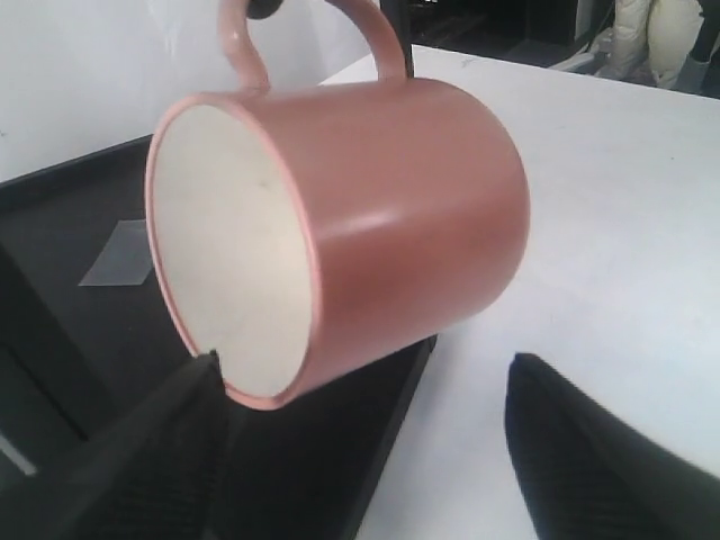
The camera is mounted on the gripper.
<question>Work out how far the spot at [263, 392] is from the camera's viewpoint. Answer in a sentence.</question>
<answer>The z-distance from the camera to the spot at [263, 392] is 13.9 cm.</answer>
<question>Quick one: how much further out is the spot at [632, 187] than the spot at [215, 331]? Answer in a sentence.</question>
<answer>The spot at [632, 187] sits deeper in the scene than the spot at [215, 331], by 36.3 cm.</answer>
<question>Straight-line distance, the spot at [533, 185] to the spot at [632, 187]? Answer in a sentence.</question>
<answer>The direct distance between the spot at [533, 185] and the spot at [632, 187] works out to 8.6 cm.</answer>
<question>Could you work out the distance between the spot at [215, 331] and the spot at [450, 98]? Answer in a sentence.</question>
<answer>In the real scene, the spot at [215, 331] and the spot at [450, 98] are separated by 9.5 cm, point to point.</answer>
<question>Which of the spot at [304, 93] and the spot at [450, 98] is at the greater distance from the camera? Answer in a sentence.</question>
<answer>Checking the spot at [304, 93] against the spot at [450, 98], the farther from the camera turns out to be the spot at [450, 98].</answer>
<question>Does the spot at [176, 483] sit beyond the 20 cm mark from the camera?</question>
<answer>no</answer>
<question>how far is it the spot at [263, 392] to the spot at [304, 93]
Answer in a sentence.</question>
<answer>The spot at [263, 392] and the spot at [304, 93] sit about 7.6 cm from each other.</answer>
